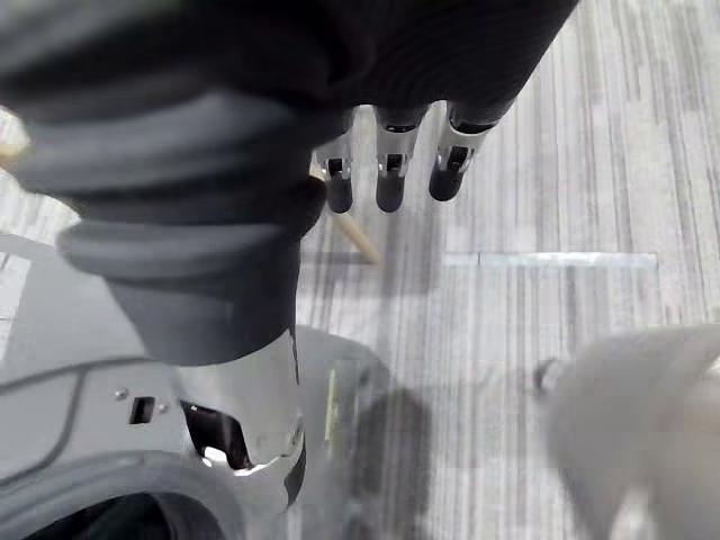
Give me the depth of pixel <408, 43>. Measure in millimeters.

58 mm.

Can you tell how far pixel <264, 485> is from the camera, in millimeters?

105 mm.

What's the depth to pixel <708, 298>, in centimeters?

50.4 cm.

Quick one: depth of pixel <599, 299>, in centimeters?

55.2 cm.

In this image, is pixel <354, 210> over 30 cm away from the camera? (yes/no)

Yes.

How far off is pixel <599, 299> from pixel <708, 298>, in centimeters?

14.5 cm.

